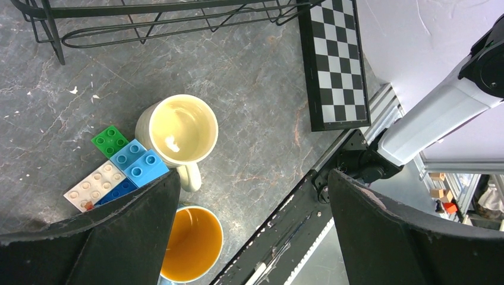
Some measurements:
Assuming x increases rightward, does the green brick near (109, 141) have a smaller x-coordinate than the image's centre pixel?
yes
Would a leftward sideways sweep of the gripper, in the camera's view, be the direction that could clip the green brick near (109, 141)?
yes
